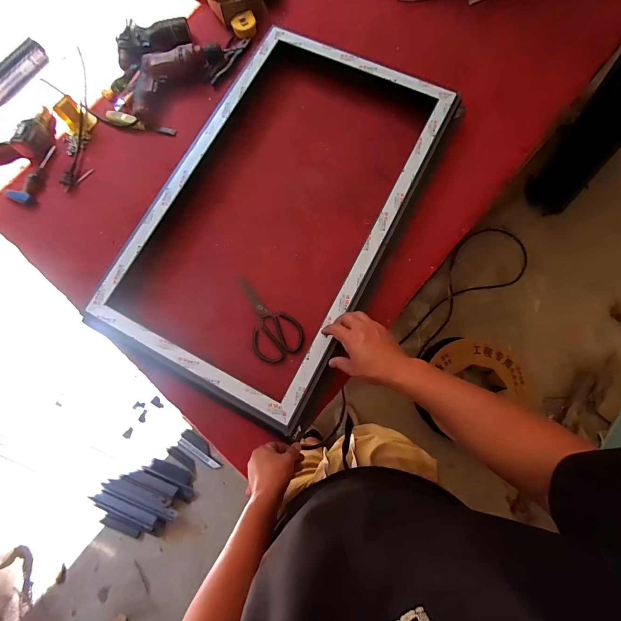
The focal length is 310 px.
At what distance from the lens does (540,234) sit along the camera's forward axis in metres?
1.69

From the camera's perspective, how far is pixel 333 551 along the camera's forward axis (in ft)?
1.04

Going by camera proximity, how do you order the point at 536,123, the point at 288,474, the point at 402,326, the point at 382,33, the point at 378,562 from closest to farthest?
the point at 378,562, the point at 288,474, the point at 536,123, the point at 382,33, the point at 402,326

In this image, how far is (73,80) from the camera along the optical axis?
2.991 feet

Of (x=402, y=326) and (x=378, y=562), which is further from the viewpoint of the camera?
(x=402, y=326)

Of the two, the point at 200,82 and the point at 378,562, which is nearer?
the point at 378,562

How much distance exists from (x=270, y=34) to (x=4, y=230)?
0.88 meters

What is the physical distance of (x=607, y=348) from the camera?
5.059 ft

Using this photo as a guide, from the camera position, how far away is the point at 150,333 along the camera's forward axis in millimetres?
663

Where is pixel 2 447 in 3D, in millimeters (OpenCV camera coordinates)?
(-1427, 636, 1420)

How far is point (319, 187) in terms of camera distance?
78.1 cm

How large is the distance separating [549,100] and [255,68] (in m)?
0.80

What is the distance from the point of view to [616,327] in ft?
5.09

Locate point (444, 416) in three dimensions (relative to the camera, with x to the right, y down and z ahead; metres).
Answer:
(0.193, 0.153, 0.441)

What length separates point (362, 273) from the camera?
2.183 feet

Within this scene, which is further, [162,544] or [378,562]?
[162,544]

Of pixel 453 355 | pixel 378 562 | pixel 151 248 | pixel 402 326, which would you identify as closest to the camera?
pixel 378 562

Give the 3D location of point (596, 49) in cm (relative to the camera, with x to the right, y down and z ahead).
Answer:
(82.6, -75.5, 88.5)

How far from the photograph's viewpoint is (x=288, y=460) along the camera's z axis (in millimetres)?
579

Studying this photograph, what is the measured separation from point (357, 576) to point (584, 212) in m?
2.10

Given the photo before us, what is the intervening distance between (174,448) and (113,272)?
105.2cm

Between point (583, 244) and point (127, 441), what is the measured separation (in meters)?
2.55

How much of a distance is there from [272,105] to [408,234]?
490mm
